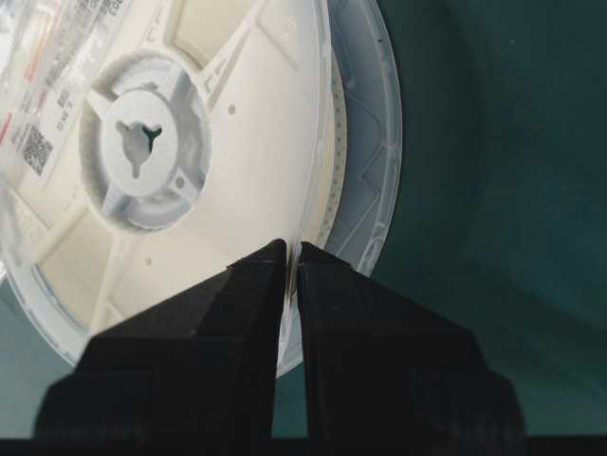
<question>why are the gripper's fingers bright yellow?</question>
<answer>they're not, they're black</answer>
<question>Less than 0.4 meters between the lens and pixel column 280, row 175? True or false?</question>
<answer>True</answer>
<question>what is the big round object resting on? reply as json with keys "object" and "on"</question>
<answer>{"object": "reel", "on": "dark green surface"}</answer>
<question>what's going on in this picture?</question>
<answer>a black gripper is positioned at the edge of a pale plastic reel on a dark green surface, with some clear plastic and a printed label at the top left.</answer>
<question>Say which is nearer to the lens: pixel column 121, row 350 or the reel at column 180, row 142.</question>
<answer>Pixel column 121, row 350</answer>
